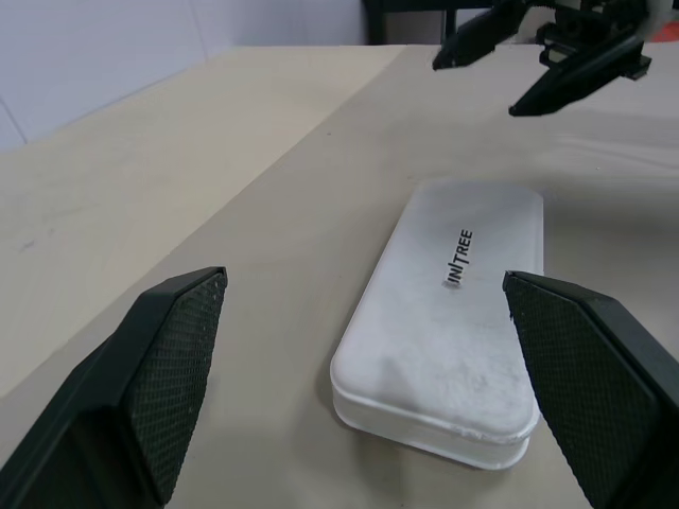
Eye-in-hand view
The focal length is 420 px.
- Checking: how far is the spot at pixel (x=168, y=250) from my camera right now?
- about 31.4 cm
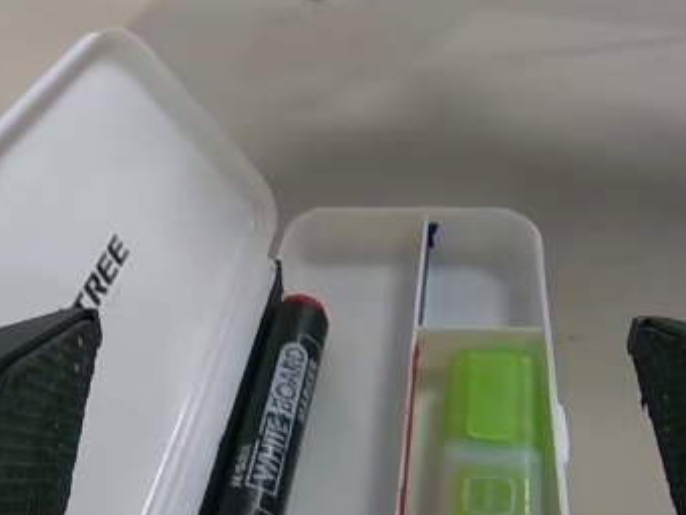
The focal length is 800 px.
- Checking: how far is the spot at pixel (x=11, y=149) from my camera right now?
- about 19.0 cm
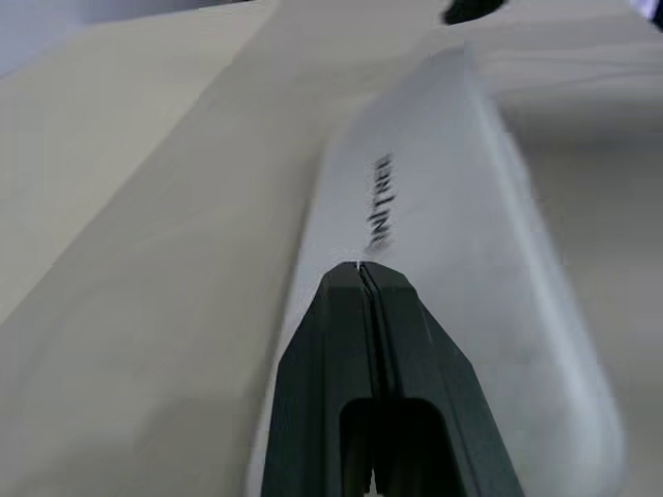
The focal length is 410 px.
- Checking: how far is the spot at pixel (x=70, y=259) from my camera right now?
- about 24.3 cm
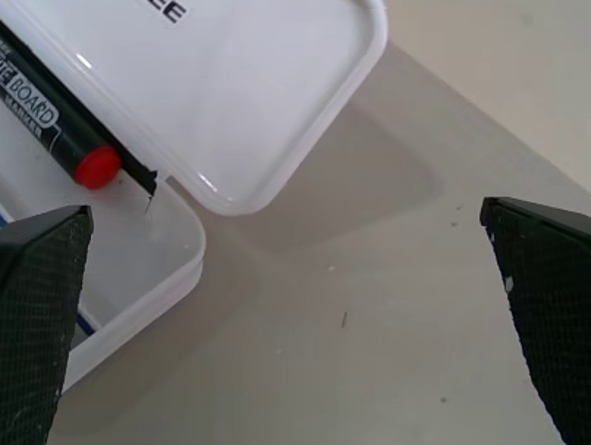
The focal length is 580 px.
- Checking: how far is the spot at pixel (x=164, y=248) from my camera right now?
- about 20.1 cm
